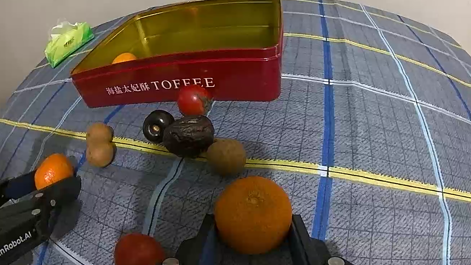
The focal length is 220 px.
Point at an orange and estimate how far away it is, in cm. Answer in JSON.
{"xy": [252, 211], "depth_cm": 10.3}
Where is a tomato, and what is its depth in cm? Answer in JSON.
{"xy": [136, 252], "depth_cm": 10.0}
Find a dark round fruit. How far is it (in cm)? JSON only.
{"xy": [158, 120], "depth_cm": 15.7}
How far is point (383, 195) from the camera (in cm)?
13.5
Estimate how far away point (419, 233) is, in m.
0.117
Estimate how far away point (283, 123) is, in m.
0.175
